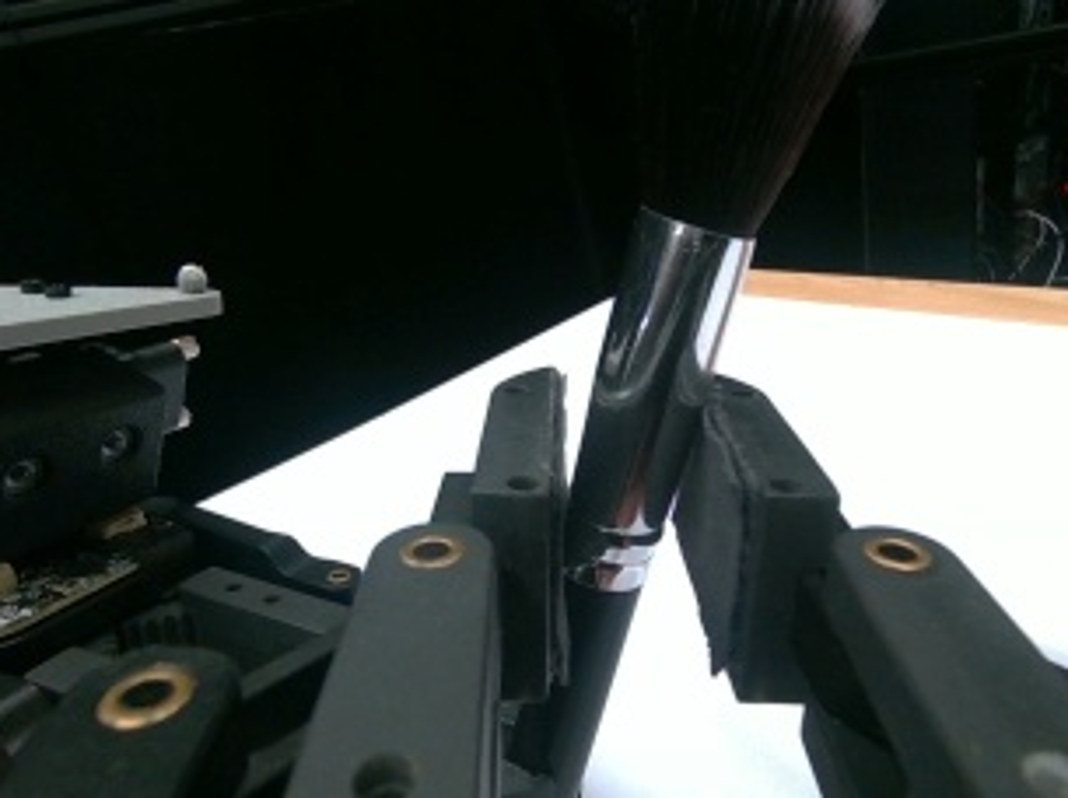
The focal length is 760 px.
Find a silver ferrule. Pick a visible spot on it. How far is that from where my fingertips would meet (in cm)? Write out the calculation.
Where the fingertips would meet: at (621, 464), depth ≈ 11.2 cm
Silver ferrule: at (684, 260), depth ≈ 7.8 cm
Forward = object depth - fingertip depth = 7.8 - 11.2 = -3.4 cm
Right of the fingertips ≈ 0.4 cm
Down from the fingertips ≈ -2.3 cm
Distance = √(forward² + right² + down²) = √((-3.4)² + 0.4² + (-2.3)²) = 4.1 cm
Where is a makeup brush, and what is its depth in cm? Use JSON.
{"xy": [719, 180], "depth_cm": 7.9}
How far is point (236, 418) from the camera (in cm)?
108.2
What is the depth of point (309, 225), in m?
1.103
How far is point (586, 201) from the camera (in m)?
1.418
